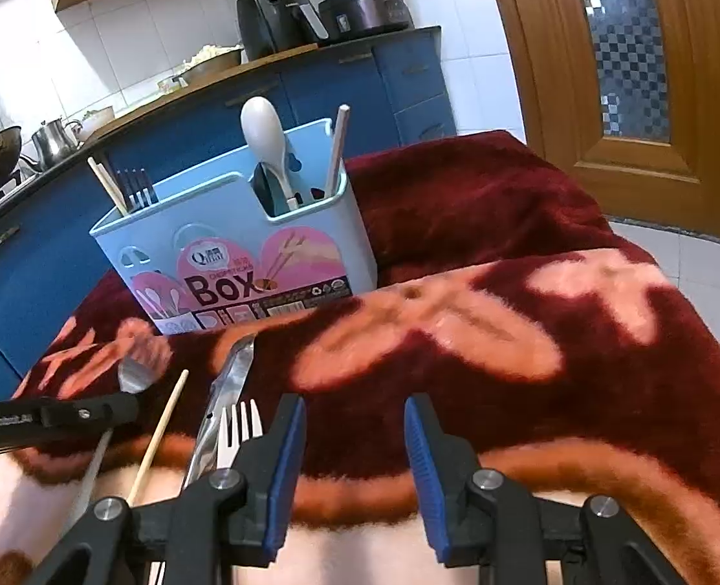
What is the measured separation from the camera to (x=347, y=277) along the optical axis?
10.20 inches

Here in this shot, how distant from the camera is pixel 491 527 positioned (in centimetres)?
6.6

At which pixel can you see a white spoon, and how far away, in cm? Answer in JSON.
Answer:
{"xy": [264, 131], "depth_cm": 24.8}

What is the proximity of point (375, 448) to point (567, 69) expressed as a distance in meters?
1.402

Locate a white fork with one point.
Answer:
(239, 432)

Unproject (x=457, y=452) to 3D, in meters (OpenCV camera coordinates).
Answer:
(0.024, 0.039, 0.089)

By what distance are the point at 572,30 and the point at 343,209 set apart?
1.293 meters

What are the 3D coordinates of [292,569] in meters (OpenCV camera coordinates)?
(-0.025, 0.103, 0.120)

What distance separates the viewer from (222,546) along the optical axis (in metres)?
0.060

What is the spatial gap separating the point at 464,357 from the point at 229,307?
0.167m

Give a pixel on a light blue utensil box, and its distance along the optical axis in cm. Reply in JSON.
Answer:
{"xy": [235, 238], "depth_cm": 23.5}

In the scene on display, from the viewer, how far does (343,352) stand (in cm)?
21.5

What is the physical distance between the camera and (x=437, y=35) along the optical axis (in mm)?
1264

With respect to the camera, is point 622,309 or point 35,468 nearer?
point 622,309

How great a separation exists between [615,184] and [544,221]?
123.4cm

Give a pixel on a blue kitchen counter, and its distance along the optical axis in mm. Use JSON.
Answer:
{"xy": [222, 115], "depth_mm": 776}

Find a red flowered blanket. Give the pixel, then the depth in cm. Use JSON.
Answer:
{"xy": [546, 348], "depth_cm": 17.4}

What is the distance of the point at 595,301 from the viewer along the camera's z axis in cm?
18.6

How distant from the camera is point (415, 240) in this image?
309mm

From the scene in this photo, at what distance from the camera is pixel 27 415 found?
0.122 meters

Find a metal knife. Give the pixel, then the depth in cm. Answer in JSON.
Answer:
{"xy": [229, 380], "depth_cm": 22.1}

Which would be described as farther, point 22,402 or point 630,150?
point 630,150

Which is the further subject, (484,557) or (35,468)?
(35,468)
